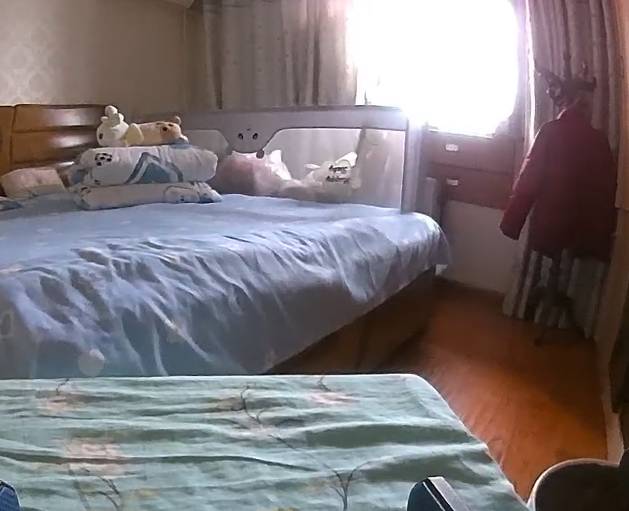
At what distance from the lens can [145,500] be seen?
278mm

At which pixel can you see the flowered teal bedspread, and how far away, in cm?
[177, 482], 30.3 cm

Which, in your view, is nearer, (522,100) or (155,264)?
(155,264)

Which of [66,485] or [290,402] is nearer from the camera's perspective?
[66,485]

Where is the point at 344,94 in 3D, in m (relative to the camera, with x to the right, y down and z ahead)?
(0.214, -0.990, 2.797)

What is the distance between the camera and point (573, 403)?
1.509 metres

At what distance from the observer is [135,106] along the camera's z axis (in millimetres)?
2986

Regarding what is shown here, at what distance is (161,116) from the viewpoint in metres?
2.657

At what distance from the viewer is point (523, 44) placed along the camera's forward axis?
229.7cm

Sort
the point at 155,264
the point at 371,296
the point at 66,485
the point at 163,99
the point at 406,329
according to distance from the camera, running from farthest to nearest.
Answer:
the point at 163,99, the point at 406,329, the point at 371,296, the point at 155,264, the point at 66,485

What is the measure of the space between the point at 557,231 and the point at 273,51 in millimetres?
2069

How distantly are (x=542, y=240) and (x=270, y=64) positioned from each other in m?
2.007

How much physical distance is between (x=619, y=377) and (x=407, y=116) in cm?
132.6

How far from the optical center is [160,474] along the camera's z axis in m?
0.309

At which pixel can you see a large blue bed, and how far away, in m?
(146,275), 0.664 m

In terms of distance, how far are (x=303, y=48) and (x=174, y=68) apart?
101.3cm

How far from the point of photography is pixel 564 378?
1727 mm

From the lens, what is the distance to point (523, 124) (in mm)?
2418

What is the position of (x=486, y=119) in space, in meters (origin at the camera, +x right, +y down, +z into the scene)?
(1.020, -0.815, 2.556)
